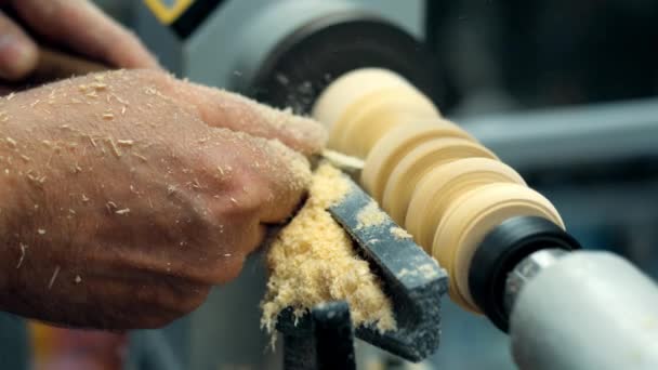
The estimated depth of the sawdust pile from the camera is 58.0 cm.
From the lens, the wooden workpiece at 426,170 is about 59.8 cm away.
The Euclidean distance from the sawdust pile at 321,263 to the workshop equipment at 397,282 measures 6.0 cm.
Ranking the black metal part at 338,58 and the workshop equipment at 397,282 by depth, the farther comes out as the black metal part.
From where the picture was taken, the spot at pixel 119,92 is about 60.5 cm away.
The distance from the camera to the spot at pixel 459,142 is 60.5 cm.
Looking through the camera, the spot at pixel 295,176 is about 63.0 cm away.
